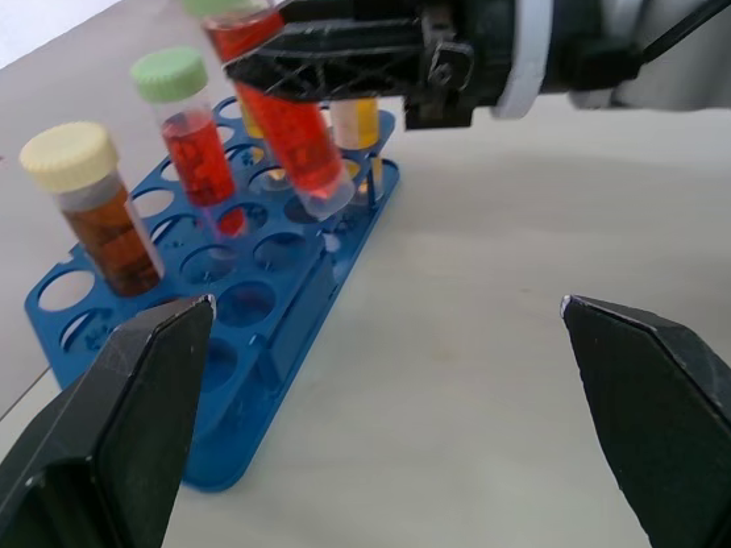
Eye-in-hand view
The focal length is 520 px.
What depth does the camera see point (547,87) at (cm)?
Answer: Around 20.0 cm.
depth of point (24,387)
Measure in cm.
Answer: The camera is 26.7 cm from point (24,387).
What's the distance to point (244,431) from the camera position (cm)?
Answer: Depth: 22.6 cm.
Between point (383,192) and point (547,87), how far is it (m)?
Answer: Around 0.153 m.
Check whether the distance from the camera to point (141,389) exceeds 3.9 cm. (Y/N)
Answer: Y
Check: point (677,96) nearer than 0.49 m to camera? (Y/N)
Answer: Y
